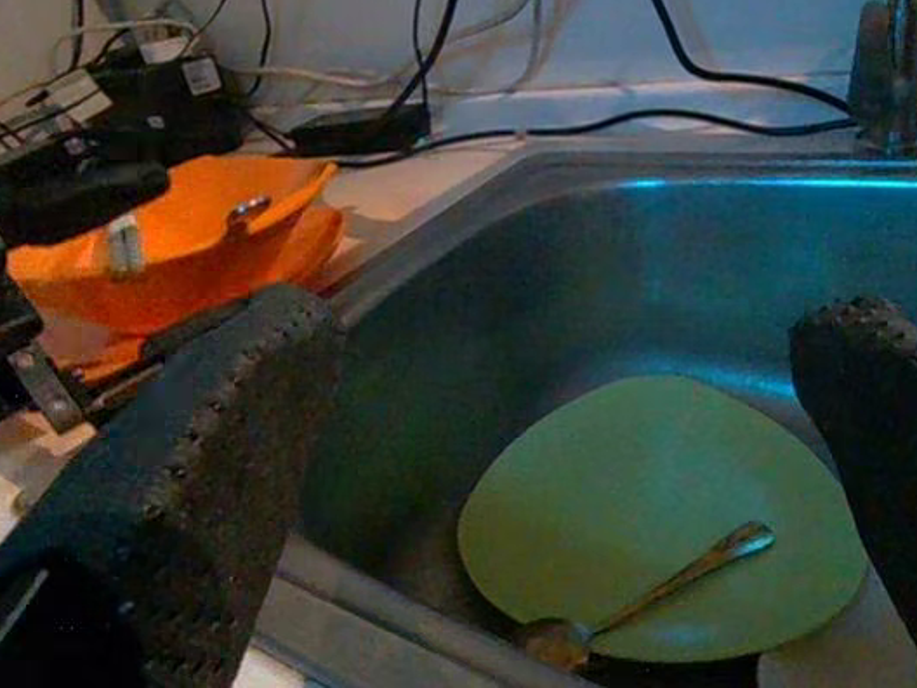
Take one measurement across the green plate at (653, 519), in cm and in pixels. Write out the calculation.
Actual size ≈ 23.0 cm
Opposite edges: (498, 457), (852, 600)
Apparent size = sqrt((852 - 498)^2 + (600 - 457)^2) = 382 px
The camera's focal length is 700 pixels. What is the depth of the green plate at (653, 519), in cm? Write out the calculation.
Depth = focal length * actual size / apparent size = 700 * 23.0 / 382 = 42.1 cm
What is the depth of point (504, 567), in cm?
40.1
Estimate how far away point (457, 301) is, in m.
0.45
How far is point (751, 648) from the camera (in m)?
0.33
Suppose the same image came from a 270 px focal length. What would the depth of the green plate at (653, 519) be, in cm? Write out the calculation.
Depth = focal length * actual size / apparent size = 270 * 23.0 / 382 = 16.3 cm
